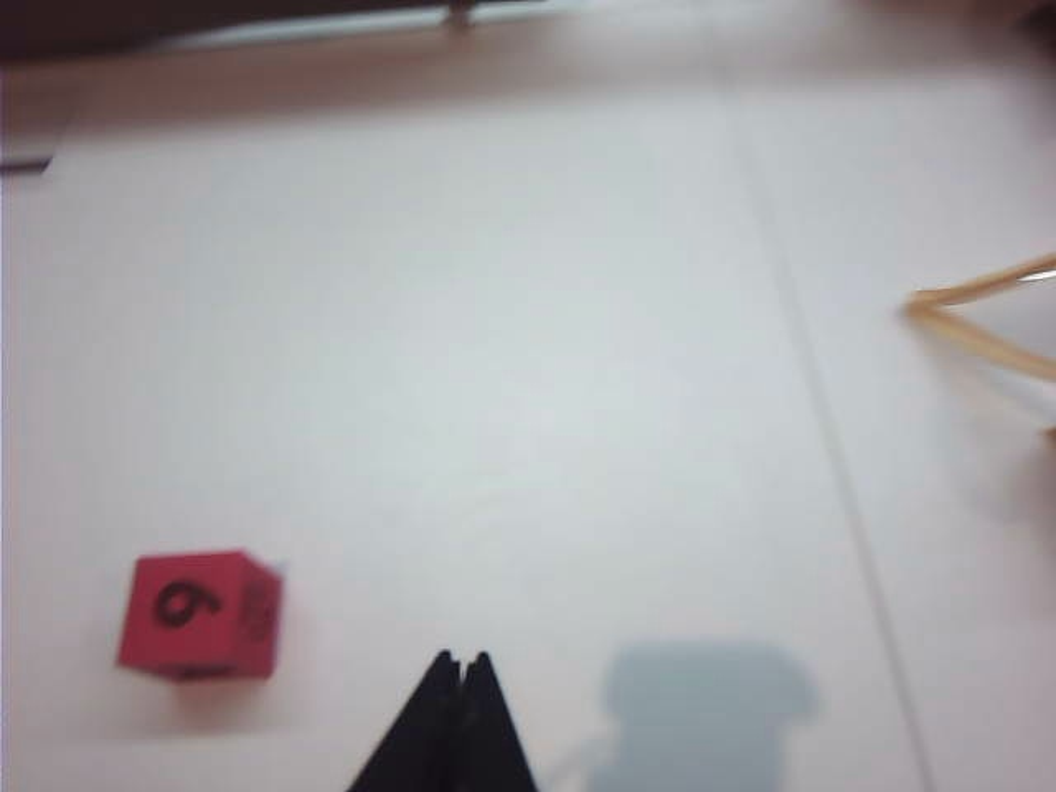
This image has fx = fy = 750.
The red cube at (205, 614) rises 2 inches from the table.
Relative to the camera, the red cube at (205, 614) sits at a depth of 13 inches.
